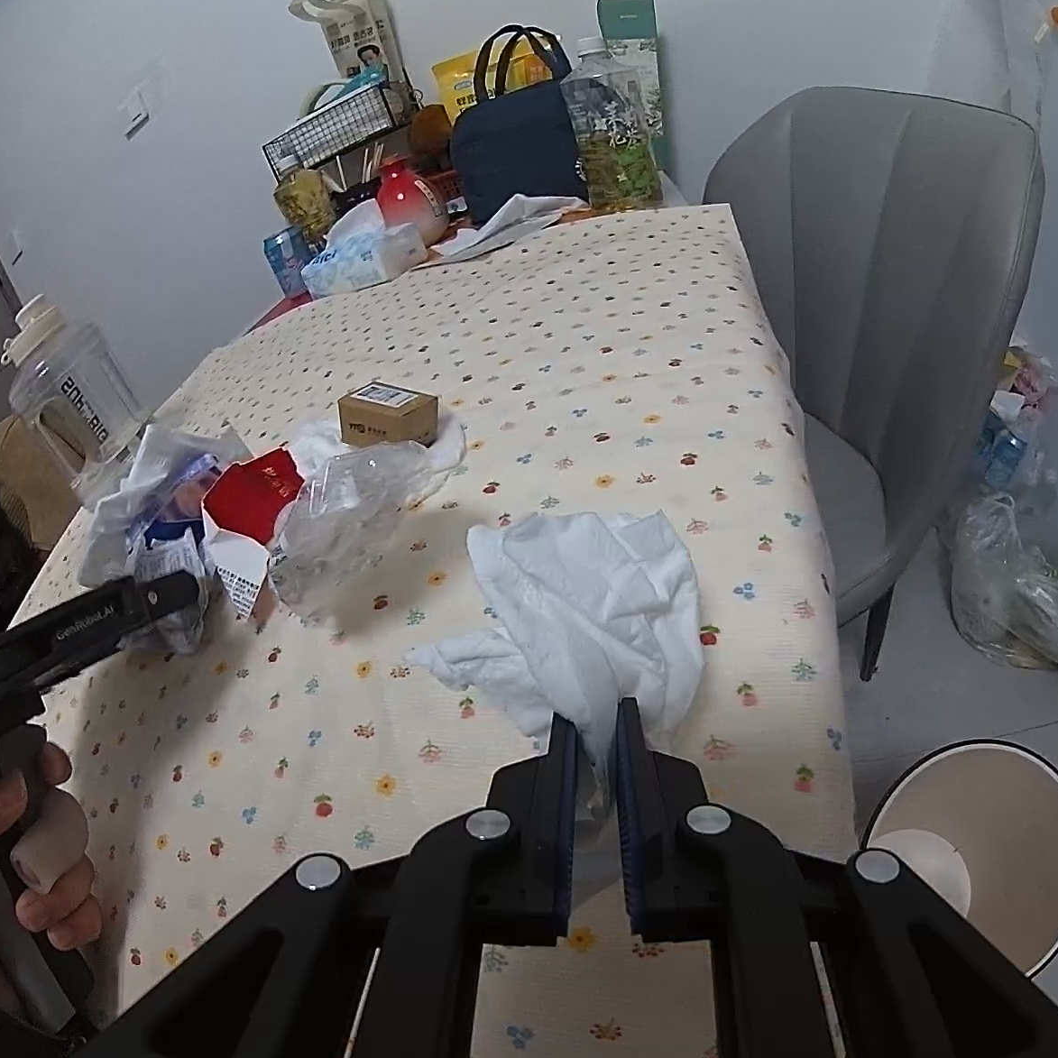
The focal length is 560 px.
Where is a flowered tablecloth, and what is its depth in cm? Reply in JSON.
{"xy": [633, 334], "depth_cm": 32.3}
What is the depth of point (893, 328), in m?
0.512
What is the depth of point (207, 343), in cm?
107.3
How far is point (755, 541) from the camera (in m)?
0.198
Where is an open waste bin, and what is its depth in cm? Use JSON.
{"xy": [985, 848], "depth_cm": 46.5}
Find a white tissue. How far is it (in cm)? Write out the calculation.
Position in the image: (588, 604)
Edge pixels: (472, 565), (700, 678)
Size in the image = √((700 - 472)² + (678 - 565)²) = 254 px
True size ≈ 7.4 cm
Distance = focal length · true size / size in the image = 560 · 7.4 / 254 = 16.3 cm
